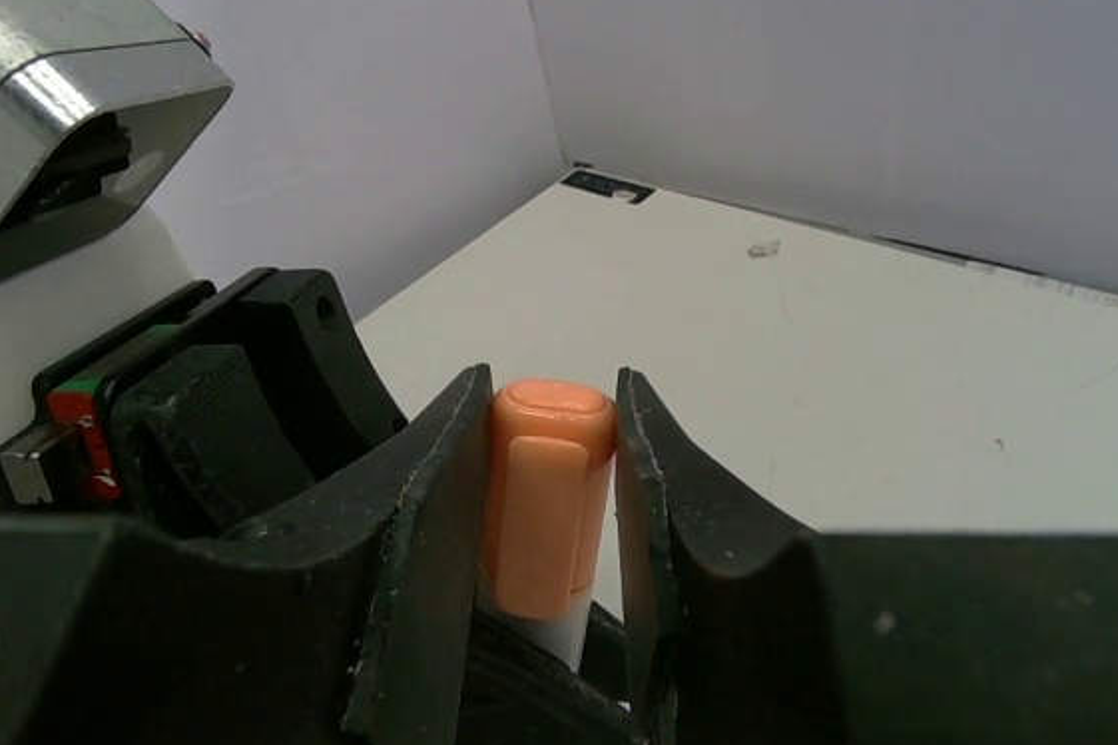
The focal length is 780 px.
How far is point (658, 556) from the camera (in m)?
0.069
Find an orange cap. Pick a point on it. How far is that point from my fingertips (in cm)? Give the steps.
Where the fingertips would meet: pixel (553, 391), depth: about 14.9 cm
Orange cap: pixel (553, 427), depth: about 13.2 cm
Forward = object depth - fingertip depth = 13.2 - 14.9 = -1.7 cm
Right of the fingertips: about 0.1 cm
Down from the fingertips: about 0.4 cm
Distance = sqrt(forward^2 + right^2 + down^2) = sqrt((-1.7)^2 + 0.1^2 + 0.4^2) = 1.7 cm
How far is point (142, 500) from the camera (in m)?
0.125
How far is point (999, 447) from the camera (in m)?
0.483
